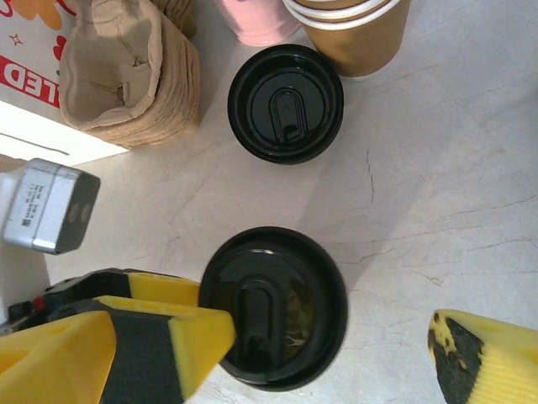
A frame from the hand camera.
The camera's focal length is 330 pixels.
(1) To get the cardboard cup holder at (127, 76) out of the picture by the longest sideways route, do I slide it left or right?
Solution: right
(2) If the gripper is at the image centre, which way, left or right, must it move in the image to reach the cardboard cup holder at (127, 76)?
Solution: left
